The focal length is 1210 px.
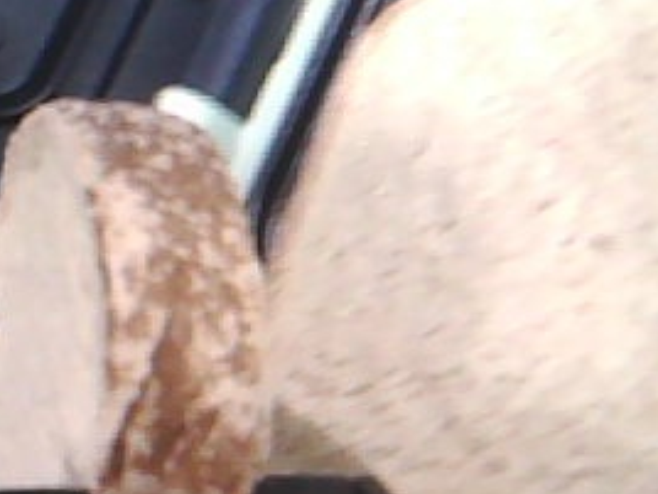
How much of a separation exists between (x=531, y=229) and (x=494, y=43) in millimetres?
40

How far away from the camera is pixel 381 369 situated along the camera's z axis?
188 mm

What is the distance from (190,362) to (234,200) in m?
0.021

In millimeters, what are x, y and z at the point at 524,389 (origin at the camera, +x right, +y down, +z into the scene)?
(26, 20, 173)

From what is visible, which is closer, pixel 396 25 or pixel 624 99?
pixel 624 99

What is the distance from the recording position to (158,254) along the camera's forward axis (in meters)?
0.114

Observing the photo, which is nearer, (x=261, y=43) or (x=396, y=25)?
(x=396, y=25)

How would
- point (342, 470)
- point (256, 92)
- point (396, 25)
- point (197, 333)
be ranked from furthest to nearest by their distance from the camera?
point (256, 92) → point (396, 25) → point (342, 470) → point (197, 333)

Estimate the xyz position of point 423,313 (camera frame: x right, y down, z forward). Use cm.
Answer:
(1.4, 1.0, 18.9)

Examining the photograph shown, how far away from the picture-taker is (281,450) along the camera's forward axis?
0.630ft

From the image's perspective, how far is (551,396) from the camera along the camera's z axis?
0.170 m

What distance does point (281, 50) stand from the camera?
26.6 centimetres

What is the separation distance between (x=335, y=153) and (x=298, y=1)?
6.3 cm

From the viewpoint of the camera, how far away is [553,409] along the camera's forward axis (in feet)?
0.554

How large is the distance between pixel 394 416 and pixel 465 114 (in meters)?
0.054

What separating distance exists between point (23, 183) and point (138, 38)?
0.112m

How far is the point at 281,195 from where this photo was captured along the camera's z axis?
24.4 centimetres

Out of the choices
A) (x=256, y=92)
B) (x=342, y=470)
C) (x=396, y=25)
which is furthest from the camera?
(x=256, y=92)

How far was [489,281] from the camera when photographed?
18.5 cm

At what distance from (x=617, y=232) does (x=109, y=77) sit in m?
0.116

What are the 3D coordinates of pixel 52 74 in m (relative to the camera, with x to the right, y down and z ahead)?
(-0.056, -0.035, 0.242)

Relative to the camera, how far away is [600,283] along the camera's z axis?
0.572 ft
